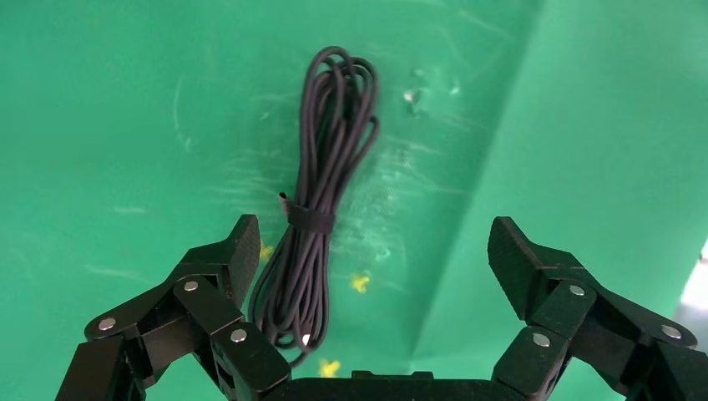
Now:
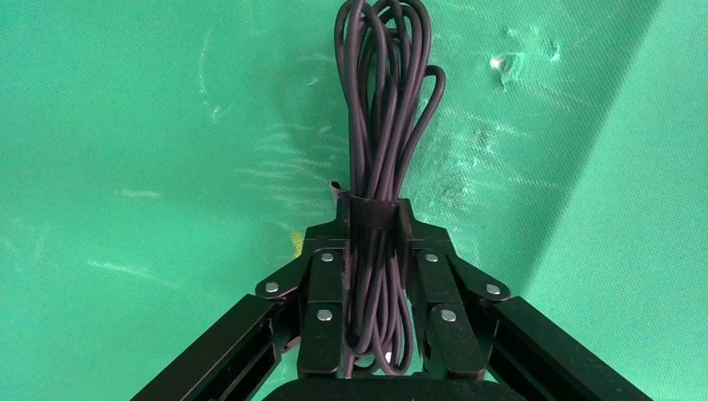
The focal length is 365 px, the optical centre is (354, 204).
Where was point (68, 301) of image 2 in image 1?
[70, 301]
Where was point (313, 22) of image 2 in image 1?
[262, 70]
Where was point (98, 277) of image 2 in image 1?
[95, 280]
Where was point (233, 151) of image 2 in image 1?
[203, 173]
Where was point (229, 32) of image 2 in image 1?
[196, 79]
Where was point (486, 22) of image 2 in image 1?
[398, 66]
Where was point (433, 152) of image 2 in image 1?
[363, 169]
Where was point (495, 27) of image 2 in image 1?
[405, 68]
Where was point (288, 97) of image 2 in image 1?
[245, 129]
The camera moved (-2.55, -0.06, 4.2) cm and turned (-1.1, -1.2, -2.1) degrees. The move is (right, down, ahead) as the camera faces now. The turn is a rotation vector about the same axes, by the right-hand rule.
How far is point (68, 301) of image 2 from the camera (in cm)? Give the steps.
Match in image 1: (70, 301)
Lens distortion: small
With the camera's turn undone = (70, 301) rotated by (1.1, 1.2, 2.1) degrees = (80, 282)
Disparity in y = 282 - 301 = -19 px
Pixels from centre = 282 - 204 = 78 px
Depth = (focal length * move down - pixels from centre * move ahead) / disparity = (365 * (-0.06) - 78 * 4.2) / (-19) = (-21.9 - 327.6) / (-19) = -349.5 / (-19) = 18.4 cm
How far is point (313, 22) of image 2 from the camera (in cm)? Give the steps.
Match in image 1: (262, 70)
Lens distortion: small
With the camera's turn undone = (262, 70) rotated by (1.1, 1.2, 2.1) degrees = (275, 60)
Disparity in x = 275 - 313 = -38 px
Pixels from centre = 275 - 354 = -79 px
Depth = (focal length * move right - pixels from centre * move ahead) / disparity = (365 * (-2.55) - (-79) * 4.2) / (-38) = (-930.75 - (-331.8)) / (-38) = -598.95 / (-38) = 15.8 cm
